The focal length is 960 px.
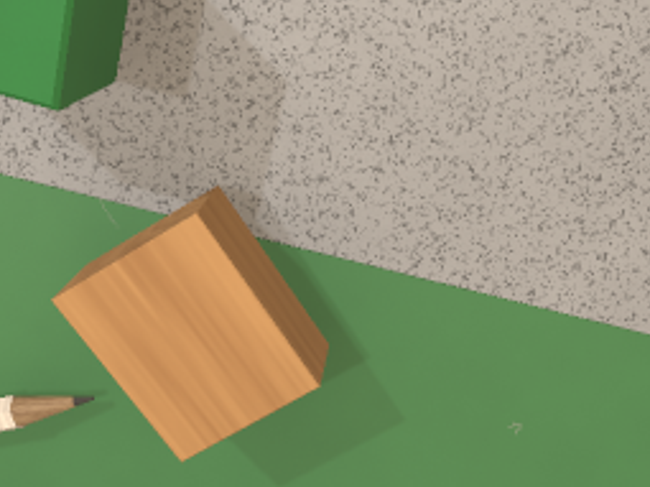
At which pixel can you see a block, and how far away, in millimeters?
[197, 325], 237 millimeters

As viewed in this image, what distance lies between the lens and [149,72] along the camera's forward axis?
0.247 m

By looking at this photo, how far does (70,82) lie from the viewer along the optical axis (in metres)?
0.212

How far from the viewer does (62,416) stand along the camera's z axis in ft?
0.915

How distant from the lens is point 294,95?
24.5cm

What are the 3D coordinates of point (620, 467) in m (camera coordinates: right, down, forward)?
(0.086, 0.065, 0.268)

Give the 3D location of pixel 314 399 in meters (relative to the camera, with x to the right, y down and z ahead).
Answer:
(-0.003, 0.044, 0.270)

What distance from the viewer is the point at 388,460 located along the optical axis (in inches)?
10.79

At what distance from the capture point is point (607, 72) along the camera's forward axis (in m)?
0.235

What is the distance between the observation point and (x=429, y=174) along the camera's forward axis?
248mm

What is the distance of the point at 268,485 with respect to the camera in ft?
0.919
